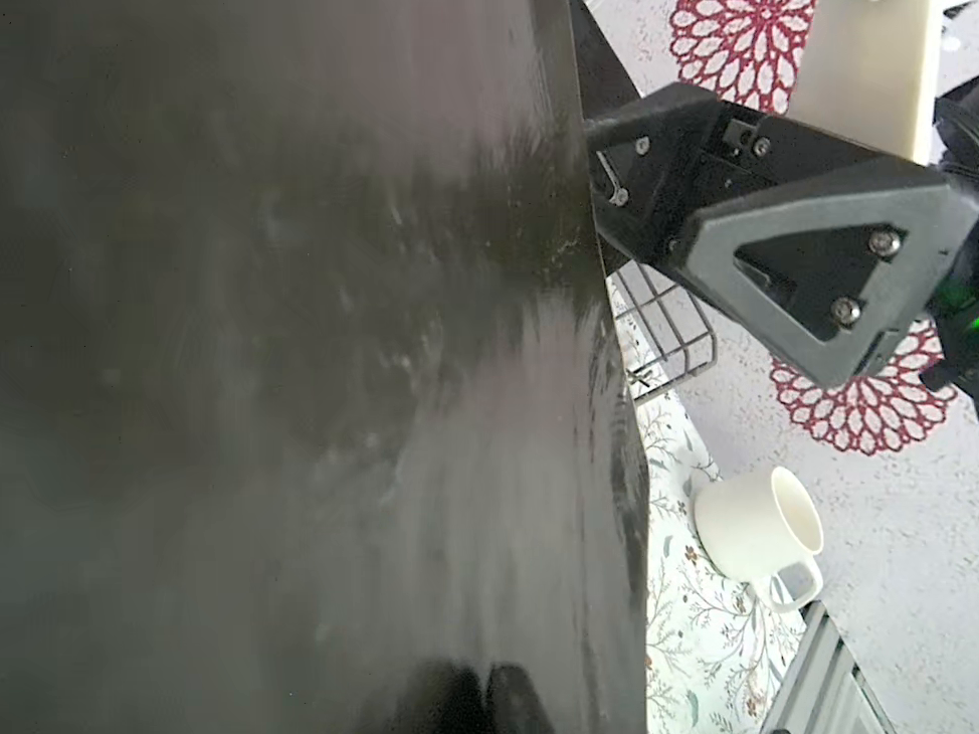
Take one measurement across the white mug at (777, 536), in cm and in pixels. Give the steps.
Real size: about 11.5 cm
Edge pixels: (711, 564), (819, 520)
Apparent size = sqrt((819 - 711)^2 + (564 - 520)^2) = 117 px
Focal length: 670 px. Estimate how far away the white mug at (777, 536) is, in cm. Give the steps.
Distance from the camera = focal length * real size / apparent size = 670 * 11.5 / 117 = 65.9 cm
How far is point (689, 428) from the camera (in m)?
0.78
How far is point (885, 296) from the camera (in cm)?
21.0
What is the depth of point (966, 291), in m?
0.28
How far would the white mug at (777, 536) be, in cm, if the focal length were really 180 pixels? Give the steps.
Distance from the camera = focal length * real size / apparent size = 180 * 11.5 / 117 = 17.7 cm
